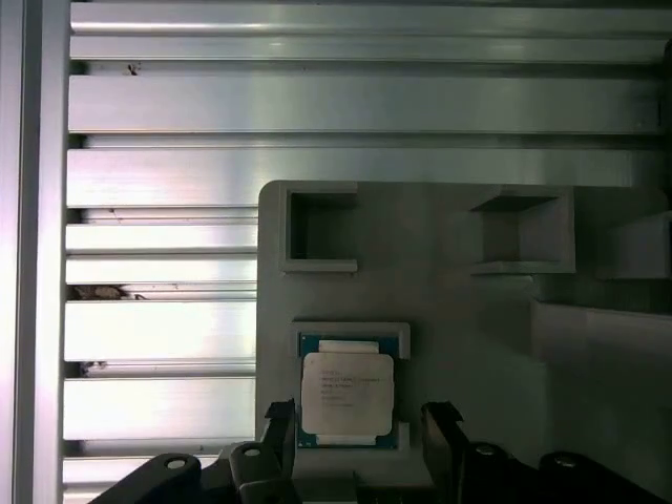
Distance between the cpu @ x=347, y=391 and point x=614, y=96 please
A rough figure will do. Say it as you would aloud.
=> eight inches
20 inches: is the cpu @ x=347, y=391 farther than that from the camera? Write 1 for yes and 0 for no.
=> 0
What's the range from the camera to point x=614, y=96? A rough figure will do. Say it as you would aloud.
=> nine inches
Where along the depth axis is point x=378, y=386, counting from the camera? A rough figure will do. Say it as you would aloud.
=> eight inches
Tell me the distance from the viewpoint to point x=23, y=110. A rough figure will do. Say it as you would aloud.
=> eight inches
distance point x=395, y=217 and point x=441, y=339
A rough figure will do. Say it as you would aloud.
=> three inches
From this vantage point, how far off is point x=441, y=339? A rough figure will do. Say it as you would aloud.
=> eight inches
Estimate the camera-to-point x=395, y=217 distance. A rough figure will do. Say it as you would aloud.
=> eight inches
